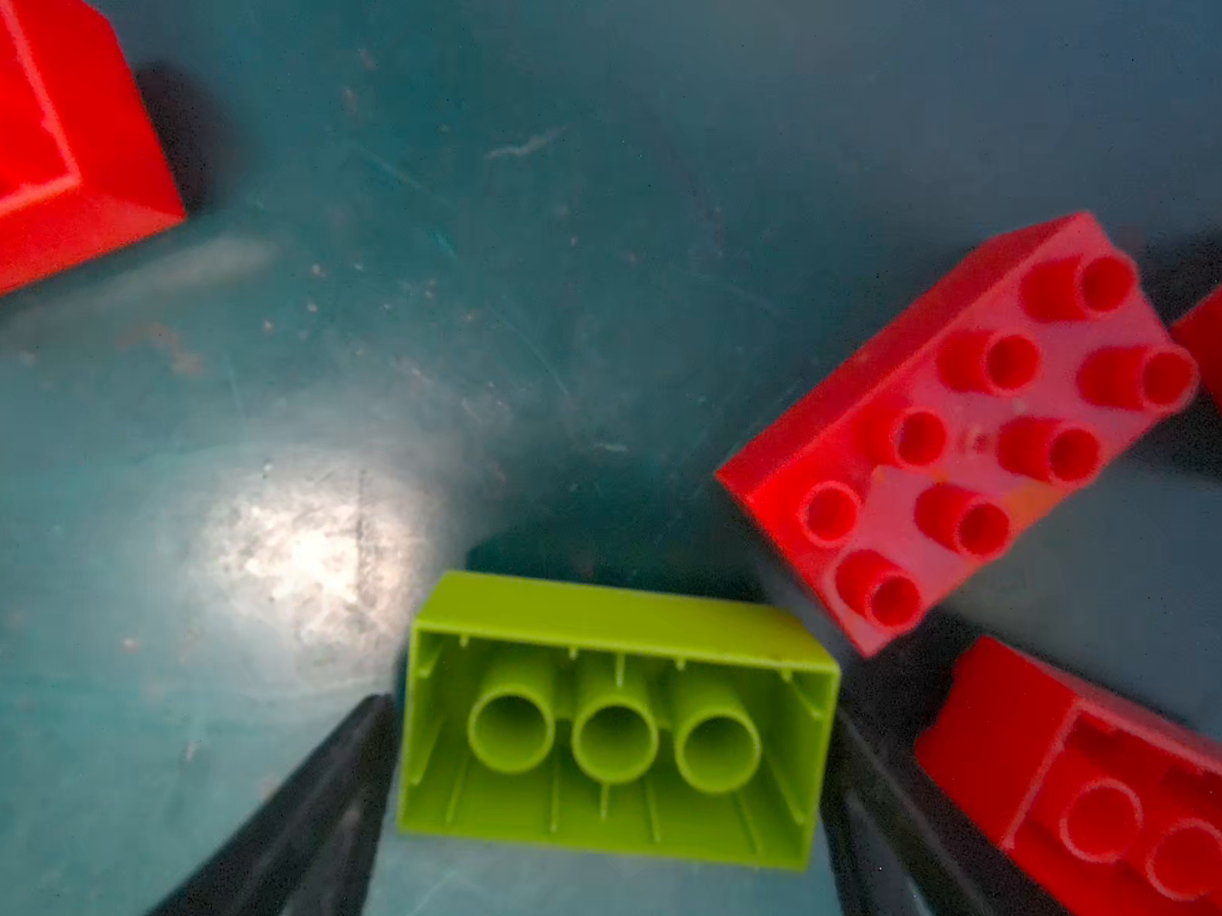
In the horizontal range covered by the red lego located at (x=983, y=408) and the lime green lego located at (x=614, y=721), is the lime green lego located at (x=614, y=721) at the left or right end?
Left
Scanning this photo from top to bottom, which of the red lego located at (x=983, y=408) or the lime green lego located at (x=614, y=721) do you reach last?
The lime green lego
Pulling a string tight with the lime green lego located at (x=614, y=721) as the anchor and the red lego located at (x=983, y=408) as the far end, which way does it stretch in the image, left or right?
Right
